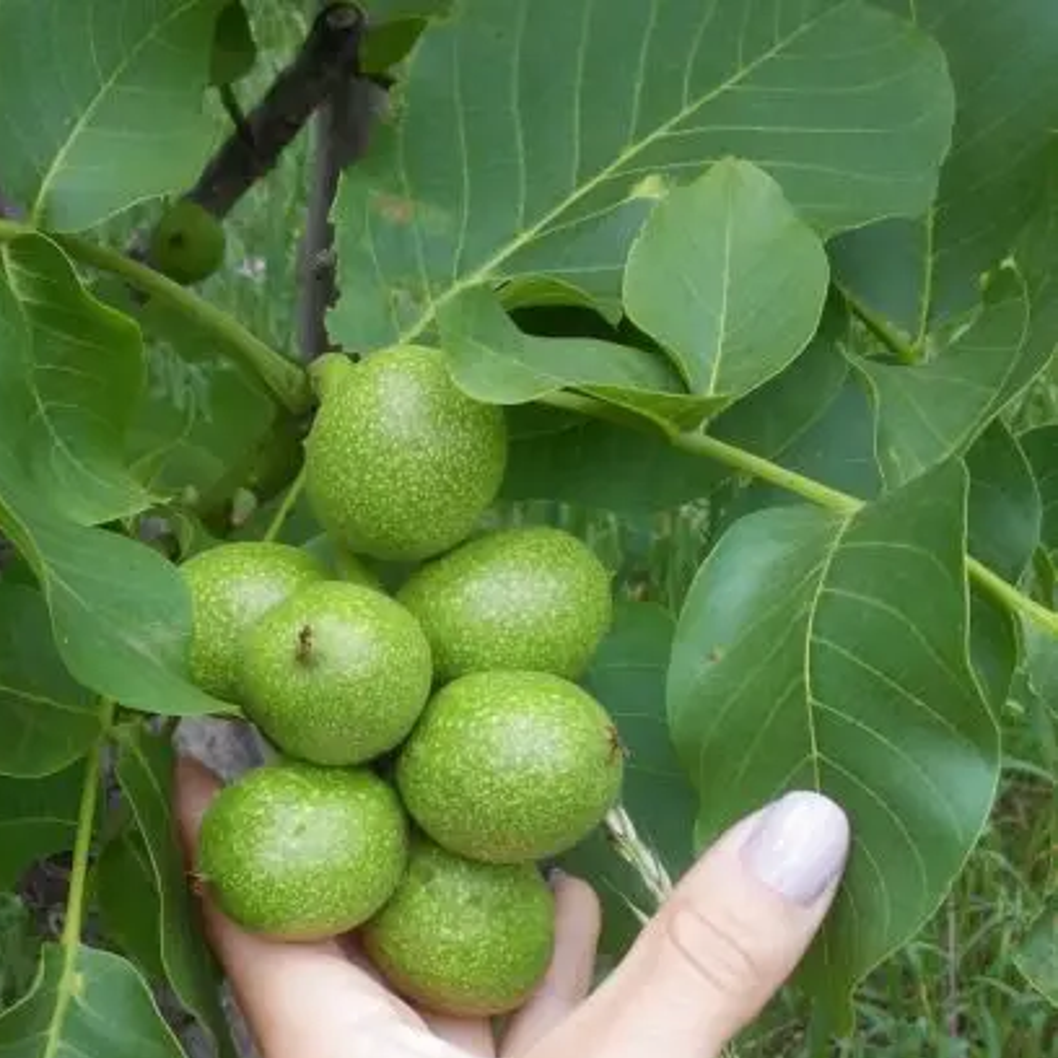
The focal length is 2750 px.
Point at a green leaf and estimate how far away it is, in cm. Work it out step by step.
Pixel: (846, 701)
Edge pixels: (810, 509), (877, 960)
Span in the image = √((877 − 810)² + (960 − 509)²) = 456 px
Real span ≈ 8.0 cm
Distance = focal length × real span ÷ span in the image = 2750 × 8.0 ÷ 456 = 48.2 cm
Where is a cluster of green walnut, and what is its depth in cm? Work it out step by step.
Pixel: (408, 698)
Edge pixels: (398, 351), (423, 1004)
Span in the image = √((423 − 398)² + (1004 − 351)²) = 653 px
Real span ≈ 12.4 cm
Distance = focal length × real span ÷ span in the image = 2750 × 12.4 ÷ 653 = 52.2 cm
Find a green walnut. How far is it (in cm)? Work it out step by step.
Pixel: (512, 766)
Edge pixels: (398, 781), (623, 750)
Span in the image = √((623 − 398)² + (781 − 750)²) = 227 px
Real span ≈ 4.2 cm
Distance = focal length × real span ÷ span in the image = 2750 × 4.2 ÷ 227 = 50.9 cm
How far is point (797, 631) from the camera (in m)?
0.49
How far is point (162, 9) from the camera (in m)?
0.54
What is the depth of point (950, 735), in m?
0.47
